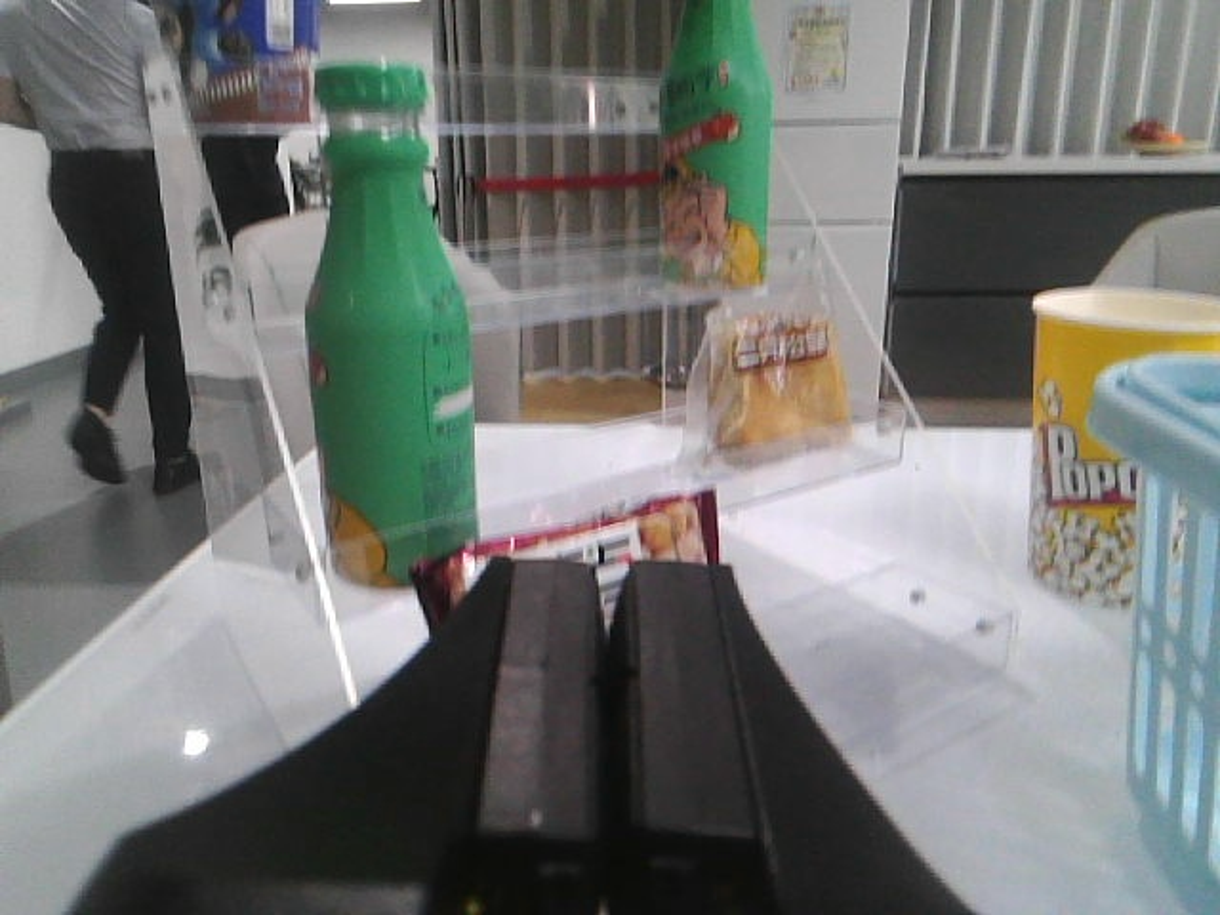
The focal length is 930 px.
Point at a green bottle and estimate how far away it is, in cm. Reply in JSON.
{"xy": [387, 325], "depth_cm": 36.1}
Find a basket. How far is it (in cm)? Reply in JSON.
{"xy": [1154, 410], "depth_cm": 32.7}
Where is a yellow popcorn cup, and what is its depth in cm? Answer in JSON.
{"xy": [1095, 328], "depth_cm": 53.1}
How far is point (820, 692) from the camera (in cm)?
49.3
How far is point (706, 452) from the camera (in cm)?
51.3
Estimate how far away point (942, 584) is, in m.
0.61
